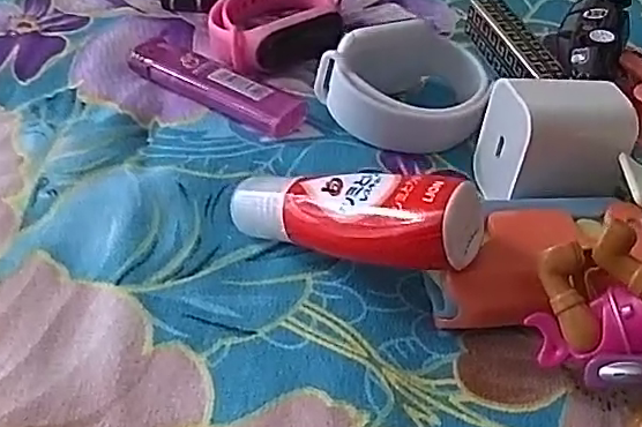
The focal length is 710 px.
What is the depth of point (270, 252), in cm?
21.3
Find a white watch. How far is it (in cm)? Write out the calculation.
Location: (386, 60)
Endpoints: (338, 43), (471, 135)
Size in pixels = √((471 - 338)² + (135 - 43)²) = 162 px
Actual size ≈ 5.6 cm
Depth = focal length · actual size / size in pixels = 710 · 5.6 / 162 = 24.5 cm
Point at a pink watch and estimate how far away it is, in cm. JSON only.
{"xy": [301, 34], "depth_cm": 27.1}
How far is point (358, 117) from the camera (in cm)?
23.2
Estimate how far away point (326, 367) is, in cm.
18.4
